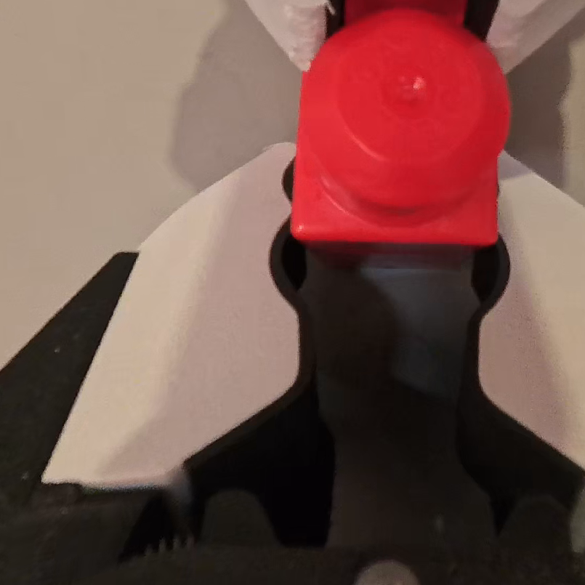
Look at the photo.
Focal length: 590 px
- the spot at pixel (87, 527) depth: 2.6 inches
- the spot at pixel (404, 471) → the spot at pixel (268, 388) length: 3.0 inches
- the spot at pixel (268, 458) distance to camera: 3.0 inches
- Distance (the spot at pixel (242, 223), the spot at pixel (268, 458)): 1.6 inches
